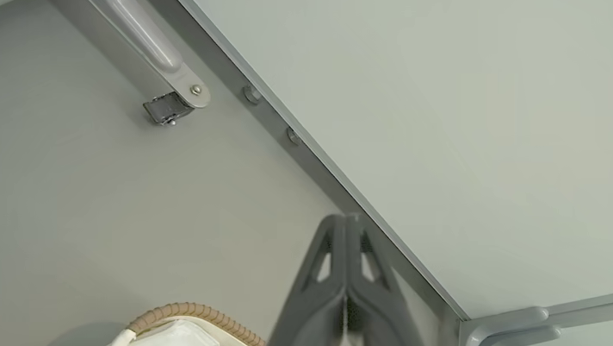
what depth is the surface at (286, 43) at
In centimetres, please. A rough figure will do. 62cm
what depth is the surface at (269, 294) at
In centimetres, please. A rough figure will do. 62cm
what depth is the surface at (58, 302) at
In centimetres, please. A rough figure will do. 43cm
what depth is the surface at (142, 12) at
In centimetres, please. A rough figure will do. 53cm
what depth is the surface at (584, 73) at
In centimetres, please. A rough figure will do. 52cm
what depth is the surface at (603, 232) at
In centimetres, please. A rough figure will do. 64cm
